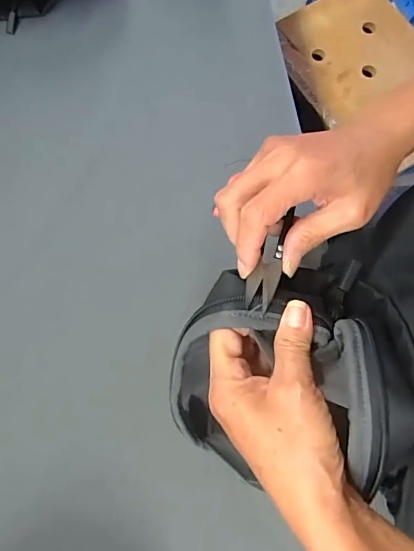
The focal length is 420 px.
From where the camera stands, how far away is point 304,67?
0.726m

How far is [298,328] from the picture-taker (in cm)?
25.4

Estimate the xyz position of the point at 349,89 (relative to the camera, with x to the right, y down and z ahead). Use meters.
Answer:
(0.248, -0.331, 0.731)

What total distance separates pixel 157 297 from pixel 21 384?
7.66 inches

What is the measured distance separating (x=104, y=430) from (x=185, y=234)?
251 mm

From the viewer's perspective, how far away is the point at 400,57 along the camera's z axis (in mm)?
742

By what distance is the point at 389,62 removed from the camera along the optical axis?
2.417 ft

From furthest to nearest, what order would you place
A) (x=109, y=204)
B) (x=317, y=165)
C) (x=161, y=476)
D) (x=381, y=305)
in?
(x=109, y=204) → (x=161, y=476) → (x=381, y=305) → (x=317, y=165)

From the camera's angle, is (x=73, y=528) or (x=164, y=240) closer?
(x=73, y=528)

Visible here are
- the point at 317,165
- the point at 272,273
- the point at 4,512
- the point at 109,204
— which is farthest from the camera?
the point at 109,204

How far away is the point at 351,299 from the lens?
300mm

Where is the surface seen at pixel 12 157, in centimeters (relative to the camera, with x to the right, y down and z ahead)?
(-24.7, -15.0, 49.2)

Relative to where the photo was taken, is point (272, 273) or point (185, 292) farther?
point (185, 292)

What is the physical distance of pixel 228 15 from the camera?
500 millimetres

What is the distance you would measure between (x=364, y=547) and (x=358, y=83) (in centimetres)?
71.7

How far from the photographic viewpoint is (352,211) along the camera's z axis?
248 mm

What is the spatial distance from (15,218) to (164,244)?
0.652ft

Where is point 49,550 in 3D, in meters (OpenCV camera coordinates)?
(-0.147, 0.250, 0.406)

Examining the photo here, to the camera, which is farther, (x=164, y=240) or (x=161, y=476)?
(x=164, y=240)

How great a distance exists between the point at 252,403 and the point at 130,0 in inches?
19.15

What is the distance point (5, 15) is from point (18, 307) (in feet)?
1.192

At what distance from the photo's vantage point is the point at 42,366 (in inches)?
20.17

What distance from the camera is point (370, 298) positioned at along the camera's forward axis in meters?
0.301
